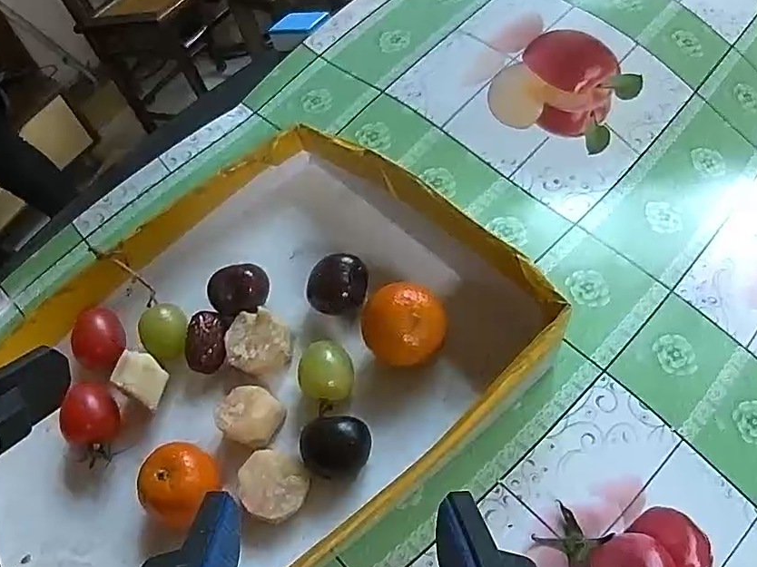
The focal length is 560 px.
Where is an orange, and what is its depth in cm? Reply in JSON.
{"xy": [402, 322], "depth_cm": 22.4}
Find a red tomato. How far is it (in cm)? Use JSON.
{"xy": [99, 338], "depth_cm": 27.0}
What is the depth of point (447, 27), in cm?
30.8
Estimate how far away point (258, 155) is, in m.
0.288
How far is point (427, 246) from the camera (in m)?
0.269
